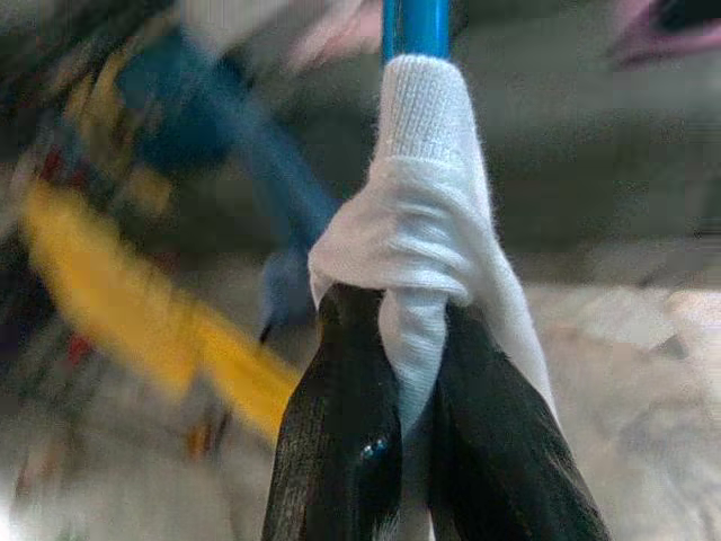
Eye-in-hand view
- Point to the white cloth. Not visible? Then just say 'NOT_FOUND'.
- 423,227
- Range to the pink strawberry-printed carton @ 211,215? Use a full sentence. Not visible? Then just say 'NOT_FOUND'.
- NOT_FOUND
